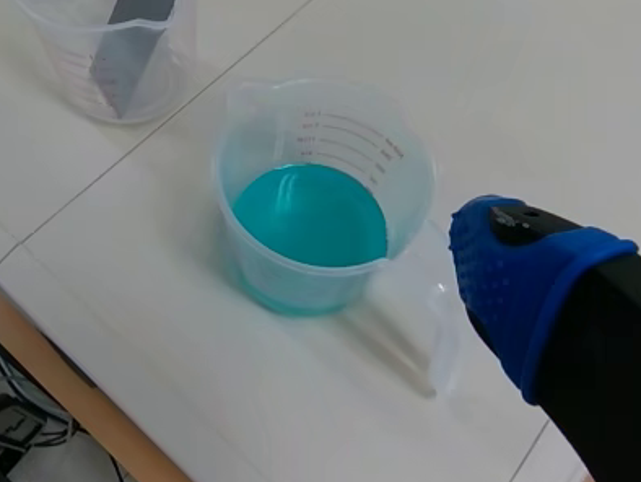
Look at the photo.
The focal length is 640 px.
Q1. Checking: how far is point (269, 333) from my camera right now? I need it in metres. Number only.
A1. 0.330

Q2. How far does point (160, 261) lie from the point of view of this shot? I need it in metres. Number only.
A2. 0.336

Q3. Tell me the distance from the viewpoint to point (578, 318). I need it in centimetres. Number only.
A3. 9.1

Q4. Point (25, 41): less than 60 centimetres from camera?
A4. Yep

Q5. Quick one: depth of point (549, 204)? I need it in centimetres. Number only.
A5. 38.9

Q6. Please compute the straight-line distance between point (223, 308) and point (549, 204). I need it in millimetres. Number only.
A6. 201

